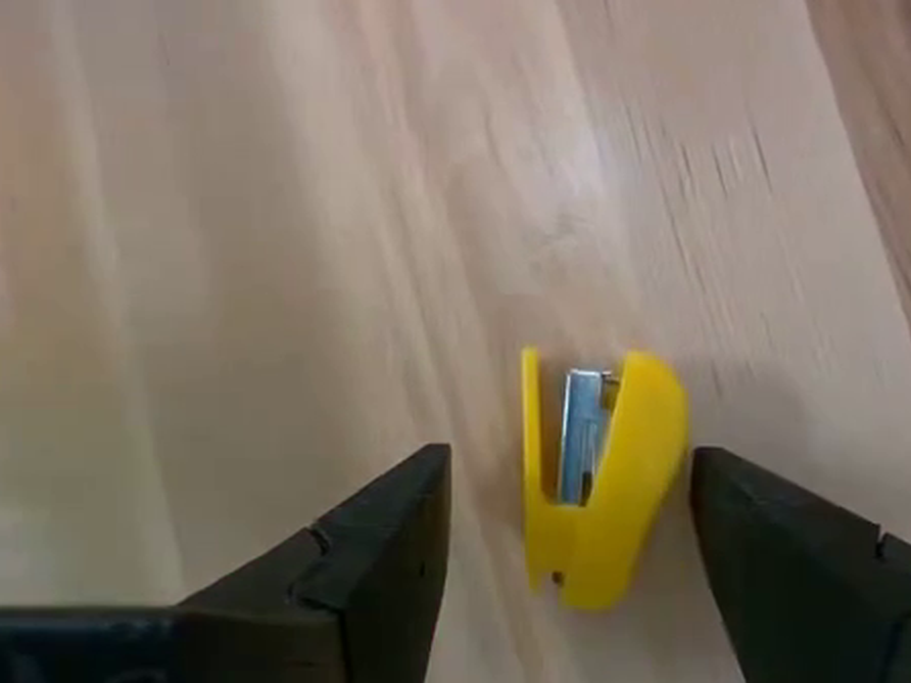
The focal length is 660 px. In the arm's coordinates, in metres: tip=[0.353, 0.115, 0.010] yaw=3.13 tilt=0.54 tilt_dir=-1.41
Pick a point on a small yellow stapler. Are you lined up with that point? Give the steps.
Small yellow stapler: pixel (605, 481)
Spot straight below the gripper: (578, 488)
Gap right in the image ~ 0.004 m
Gap up in the image ~ 0.001 m
Image right, in the arm's axes = (cos(yaw), sin(yaw)) = (cos(3.13), sin(3.13)) = (-1.000, 0.012)
Image up, in the arm's axes = (-sin(yaw), cos(yaw)) = (-0.012, -1.000)
Move = gap right * image right + gap up * image up = 0.004 * (-1.000, 0.012) + 0.001 * (-0.012, -1.000) = (-0.004, -0.001) m
New position = tip + move = (0.353, 0.115) + (-0.004, -0.001) = (0.349, 0.114) m
Length of the move = sqrt((-0.004)**2 + (-0.001)**2) = 0.004 m
Lined up (within 0.02 m)? 0.004 < 0.02, so yes
